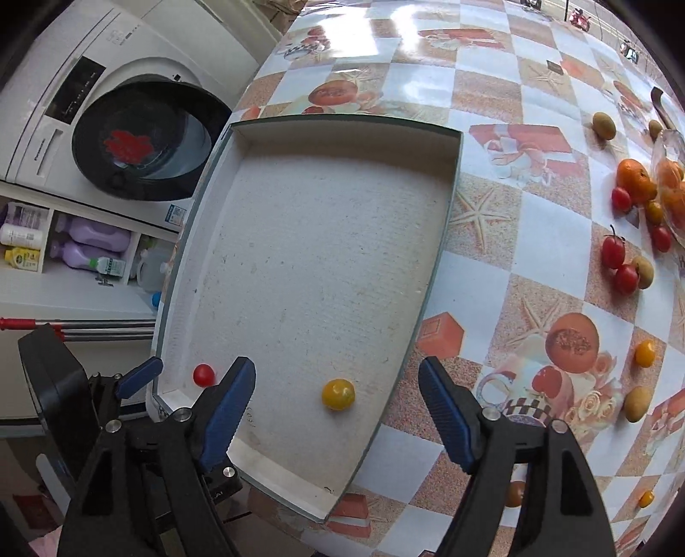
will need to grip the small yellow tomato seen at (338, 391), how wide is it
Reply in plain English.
I'd estimate 2.3 cm.
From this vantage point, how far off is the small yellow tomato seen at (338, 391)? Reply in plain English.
16.6 cm, roughly.
